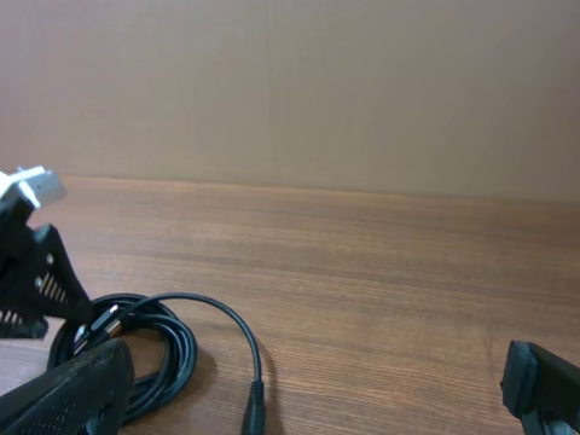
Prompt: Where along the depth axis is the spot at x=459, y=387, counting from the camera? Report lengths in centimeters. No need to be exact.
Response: 29 centimeters

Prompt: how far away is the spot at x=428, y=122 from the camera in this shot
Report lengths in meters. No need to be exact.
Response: 0.55 meters

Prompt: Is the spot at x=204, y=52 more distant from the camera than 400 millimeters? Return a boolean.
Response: true

